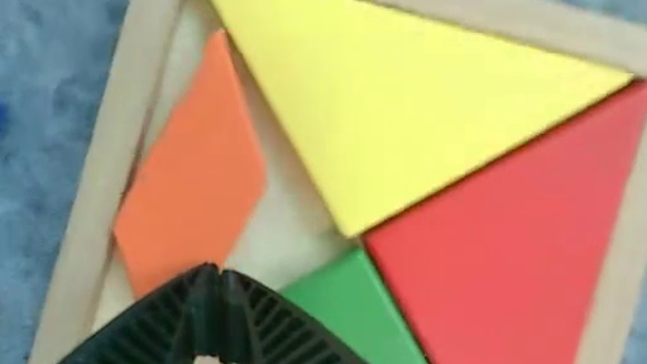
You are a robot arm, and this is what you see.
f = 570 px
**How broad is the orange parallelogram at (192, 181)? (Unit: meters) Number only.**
0.026

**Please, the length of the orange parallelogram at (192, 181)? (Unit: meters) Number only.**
0.050

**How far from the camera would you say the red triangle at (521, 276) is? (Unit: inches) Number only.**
4.7

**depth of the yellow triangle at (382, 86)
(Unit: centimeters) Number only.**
12.2

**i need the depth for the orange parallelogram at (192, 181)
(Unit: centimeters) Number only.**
12.5

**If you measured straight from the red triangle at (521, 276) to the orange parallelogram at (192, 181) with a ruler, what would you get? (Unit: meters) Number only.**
0.073

